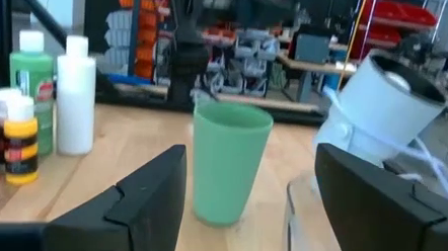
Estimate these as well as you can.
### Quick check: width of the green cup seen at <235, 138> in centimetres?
About 6.9 cm

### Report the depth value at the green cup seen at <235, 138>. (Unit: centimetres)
About 32.2 cm

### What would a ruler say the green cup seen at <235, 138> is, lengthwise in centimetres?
About 13.6 cm

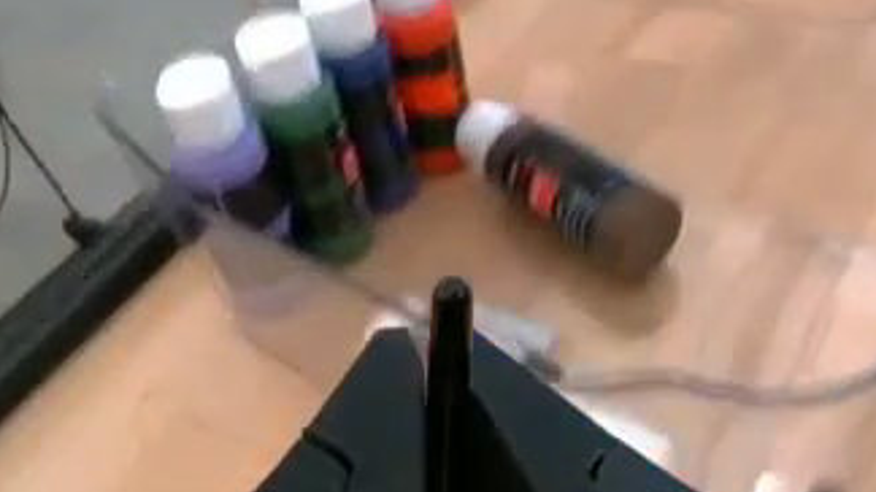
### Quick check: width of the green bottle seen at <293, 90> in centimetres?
About 2.9 cm

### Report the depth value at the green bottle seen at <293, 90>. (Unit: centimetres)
About 31.3 cm

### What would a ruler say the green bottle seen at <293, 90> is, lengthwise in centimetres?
About 10.2 cm

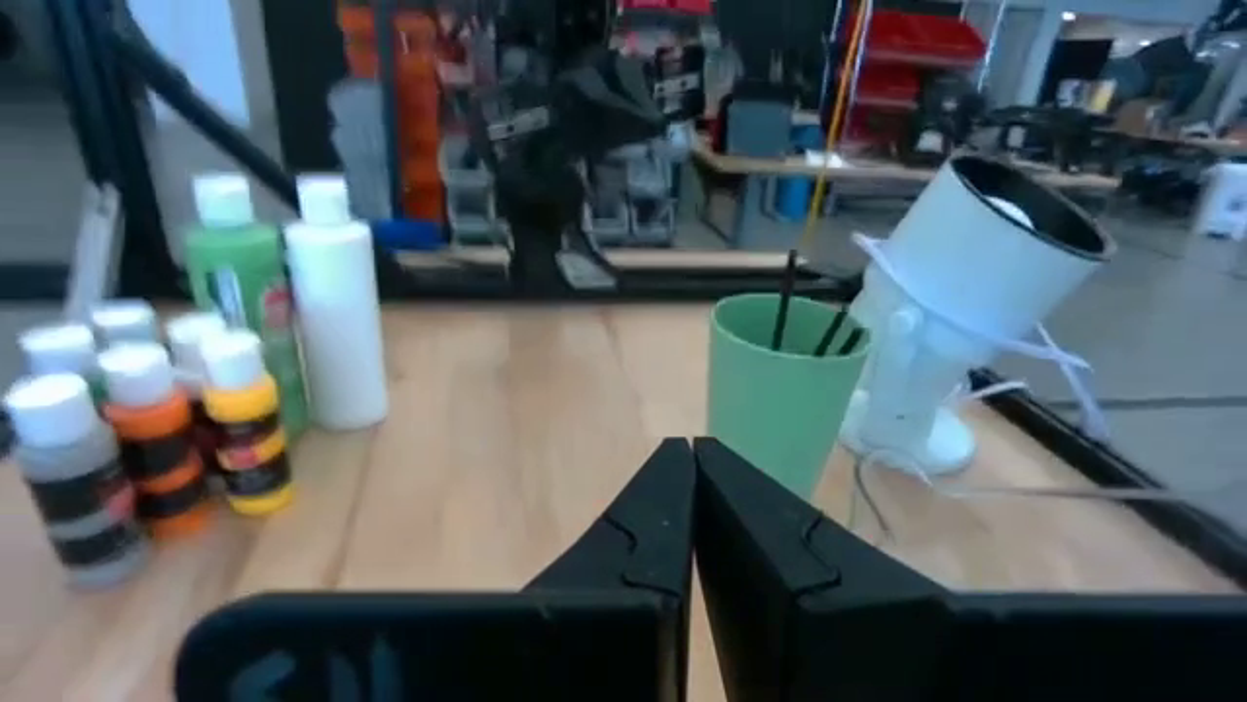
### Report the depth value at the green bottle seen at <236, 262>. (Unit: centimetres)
About 35.6 cm

